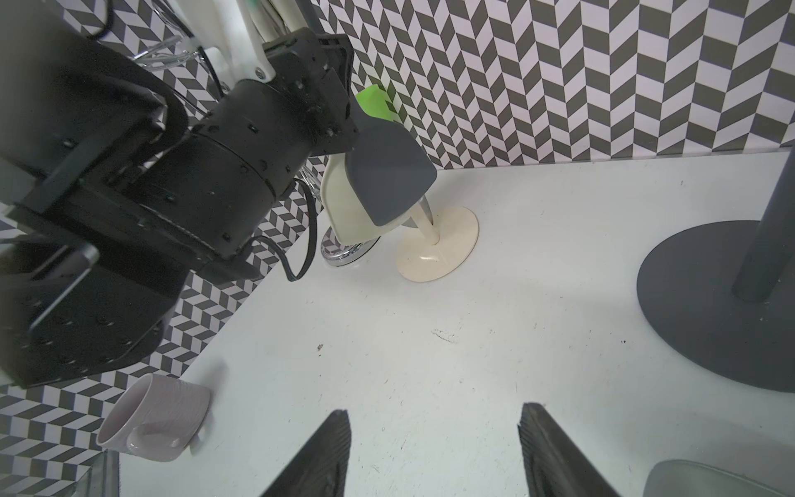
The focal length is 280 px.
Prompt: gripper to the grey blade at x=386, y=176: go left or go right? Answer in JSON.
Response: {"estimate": "left"}

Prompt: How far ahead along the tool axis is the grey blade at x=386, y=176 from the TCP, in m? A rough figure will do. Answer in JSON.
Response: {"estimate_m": 0.26}

